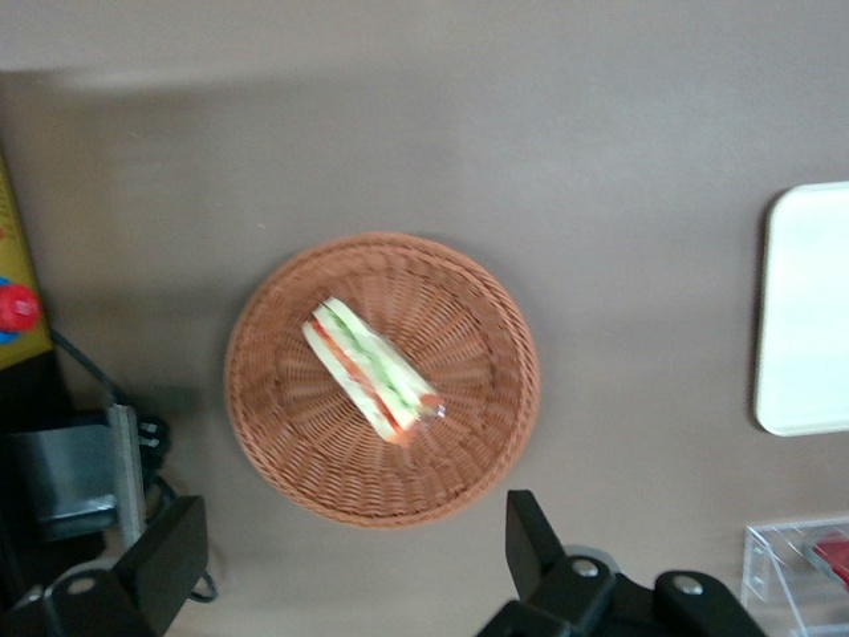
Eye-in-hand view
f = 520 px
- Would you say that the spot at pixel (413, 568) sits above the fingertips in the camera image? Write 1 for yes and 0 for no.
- 0.
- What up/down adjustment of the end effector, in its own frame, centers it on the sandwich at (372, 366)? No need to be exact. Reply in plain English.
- The TCP, moving up or down in the gripper's own frame to center on the sandwich at (372, 366), needs to go 3 centimetres down.
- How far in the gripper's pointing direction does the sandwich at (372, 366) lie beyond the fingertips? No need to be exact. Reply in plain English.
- Measured along the approach axis, the fingertips are short of the sandwich at (372, 366) by 27 centimetres.
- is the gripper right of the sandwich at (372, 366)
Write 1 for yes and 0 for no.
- 1
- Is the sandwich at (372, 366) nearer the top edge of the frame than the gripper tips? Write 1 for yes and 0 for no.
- 1.
